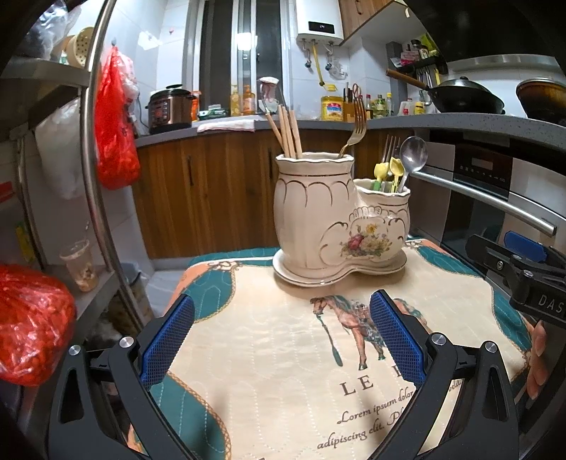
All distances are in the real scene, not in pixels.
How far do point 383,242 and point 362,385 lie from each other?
157 mm

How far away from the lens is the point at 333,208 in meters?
0.204

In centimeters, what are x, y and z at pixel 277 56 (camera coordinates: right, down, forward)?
(-5.1, -147.7, 137.1)

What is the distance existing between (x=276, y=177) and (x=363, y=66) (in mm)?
1081

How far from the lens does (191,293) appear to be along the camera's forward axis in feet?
0.795

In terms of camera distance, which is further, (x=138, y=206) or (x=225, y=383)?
(x=138, y=206)

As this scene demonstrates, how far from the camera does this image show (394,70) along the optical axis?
1.063 m

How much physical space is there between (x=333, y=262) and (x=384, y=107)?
1383 mm

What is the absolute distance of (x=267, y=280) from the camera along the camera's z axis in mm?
274

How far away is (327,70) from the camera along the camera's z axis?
1.294m

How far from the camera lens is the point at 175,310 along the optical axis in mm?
90

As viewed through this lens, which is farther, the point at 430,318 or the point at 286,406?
the point at 430,318

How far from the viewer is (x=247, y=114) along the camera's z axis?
4.663ft

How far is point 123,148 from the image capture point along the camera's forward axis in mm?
671

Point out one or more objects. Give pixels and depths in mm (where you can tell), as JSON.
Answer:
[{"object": "cream ceramic double utensil holder", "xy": [340, 219], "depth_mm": 209}, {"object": "metal spoon", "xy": [410, 159], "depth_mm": 237}, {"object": "fork", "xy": [356, 129], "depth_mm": 229}, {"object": "printed cloth", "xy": [301, 372], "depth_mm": 153}, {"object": "metal rack", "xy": [92, 178]}]

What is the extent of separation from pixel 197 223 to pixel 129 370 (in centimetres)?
112.9

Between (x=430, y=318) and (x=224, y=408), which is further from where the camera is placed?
(x=430, y=318)

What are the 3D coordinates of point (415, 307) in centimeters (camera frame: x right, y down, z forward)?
(15.2, 8.4, 20.8)
